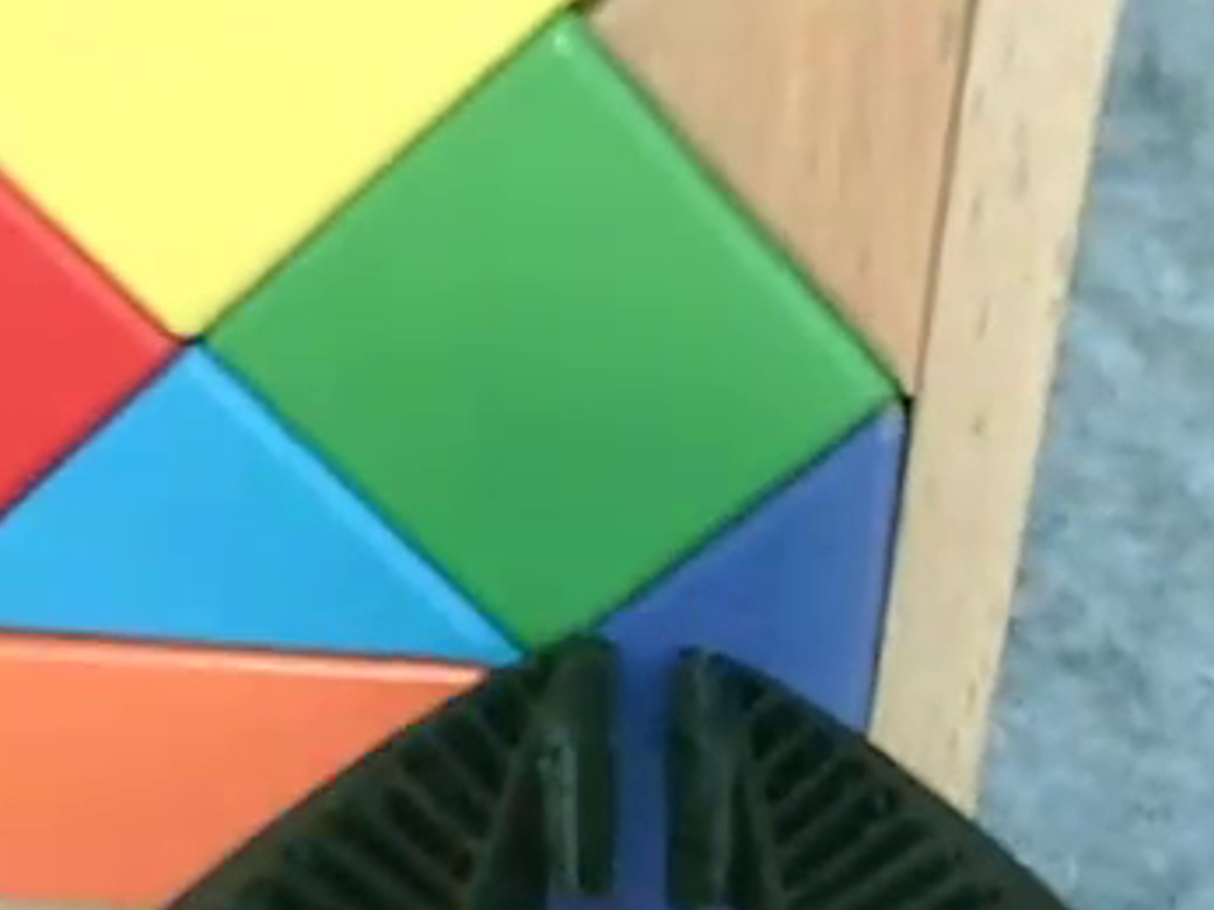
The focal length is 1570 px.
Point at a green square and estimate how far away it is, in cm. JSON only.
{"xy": [544, 344], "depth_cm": 11.2}
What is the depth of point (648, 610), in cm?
12.1
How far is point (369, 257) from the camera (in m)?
0.109
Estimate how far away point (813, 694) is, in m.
0.125
